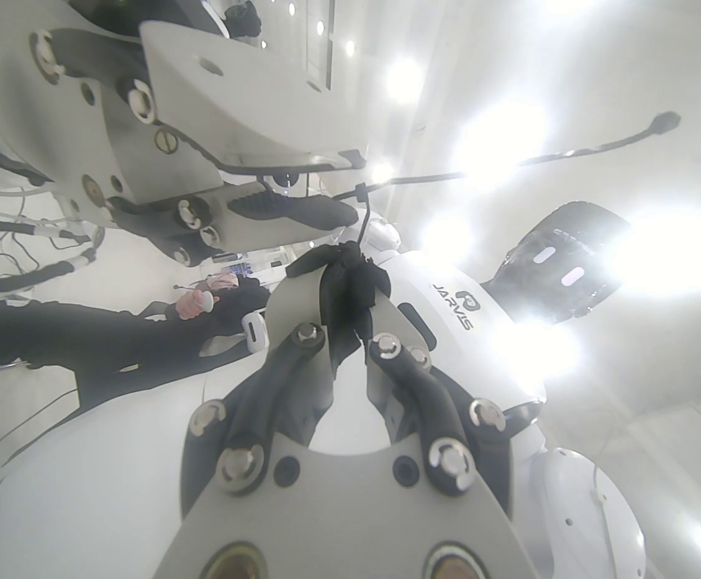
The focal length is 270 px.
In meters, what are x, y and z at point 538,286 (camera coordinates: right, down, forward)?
(0.307, -0.007, 0.447)

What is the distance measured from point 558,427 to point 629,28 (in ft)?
15.655

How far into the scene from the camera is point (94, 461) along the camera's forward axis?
0.932 feet

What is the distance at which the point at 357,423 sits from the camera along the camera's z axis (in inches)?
12.94

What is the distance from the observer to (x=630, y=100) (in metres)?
2.589

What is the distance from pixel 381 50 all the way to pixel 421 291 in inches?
212.85

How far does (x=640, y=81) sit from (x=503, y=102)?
124.4 centimetres

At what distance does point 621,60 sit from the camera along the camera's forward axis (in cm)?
253.3

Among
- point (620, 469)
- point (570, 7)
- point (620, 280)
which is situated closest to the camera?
point (620, 280)

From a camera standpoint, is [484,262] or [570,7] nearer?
[570,7]

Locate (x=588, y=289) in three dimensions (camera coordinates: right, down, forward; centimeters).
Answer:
(36.8, -0.2, 42.4)

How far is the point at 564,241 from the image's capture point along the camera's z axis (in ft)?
1.437

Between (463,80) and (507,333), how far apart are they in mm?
4508

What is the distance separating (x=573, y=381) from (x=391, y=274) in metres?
4.626

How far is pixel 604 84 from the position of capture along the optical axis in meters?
2.674

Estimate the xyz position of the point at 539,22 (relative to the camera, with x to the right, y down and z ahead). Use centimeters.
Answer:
(206.7, -291.6, 281.7)

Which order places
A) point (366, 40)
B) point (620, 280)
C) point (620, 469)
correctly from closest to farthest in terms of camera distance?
1. point (620, 280)
2. point (620, 469)
3. point (366, 40)

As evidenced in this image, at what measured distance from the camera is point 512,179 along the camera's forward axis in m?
3.477

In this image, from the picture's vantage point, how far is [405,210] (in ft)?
15.949

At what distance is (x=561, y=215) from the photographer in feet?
1.504

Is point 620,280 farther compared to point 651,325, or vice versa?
point 651,325

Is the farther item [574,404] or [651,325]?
[574,404]

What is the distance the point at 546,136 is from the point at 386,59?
273.7cm
